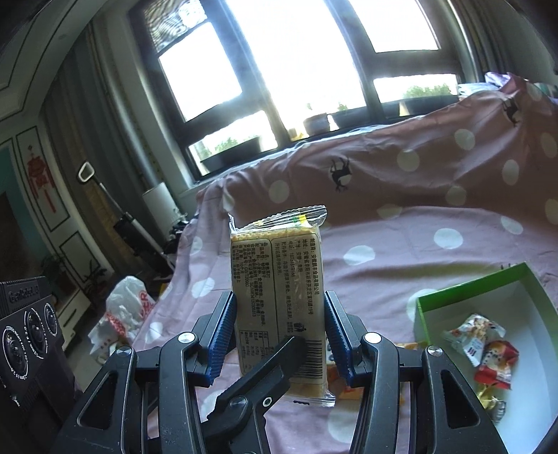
> Guess how far point (172, 87) is from the lens. Round it.
111 centimetres
> Guess how far point (350, 414) is from the lens. Round it.
18 centimetres
> Guess how far point (356, 198) is from the lens. Round it.
57 centimetres
> Guess how far point (169, 354) is from the lens. Round it.
6 centimetres
> Guess how far point (412, 245) is from the lens. Round it.
39 centimetres
> Guess how far point (141, 179) is from the lens. Round it.
122 centimetres
> does point (369, 339) exceed 13 centimetres in distance from the camera
no
